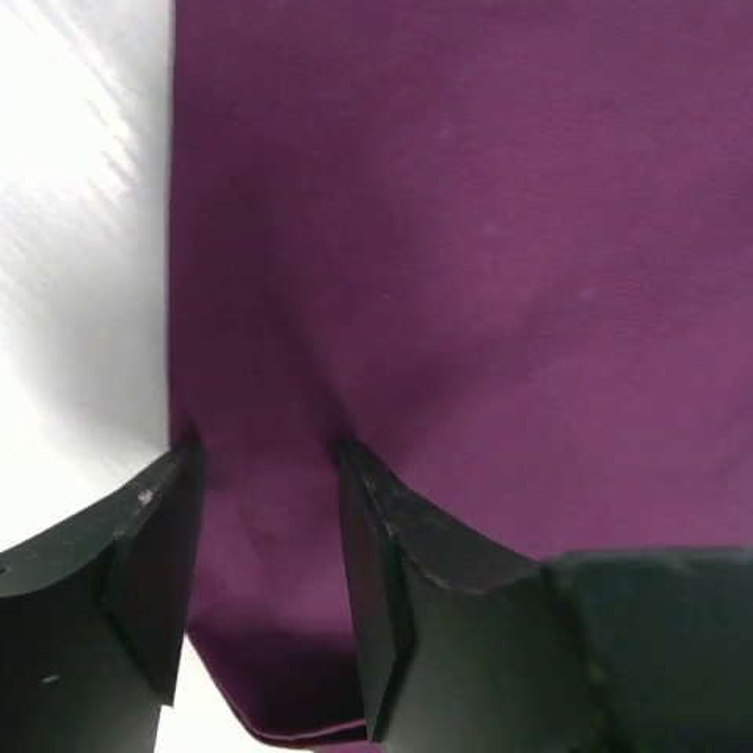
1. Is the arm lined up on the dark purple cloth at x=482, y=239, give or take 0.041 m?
no
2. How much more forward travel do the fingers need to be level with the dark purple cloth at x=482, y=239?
~16 mm
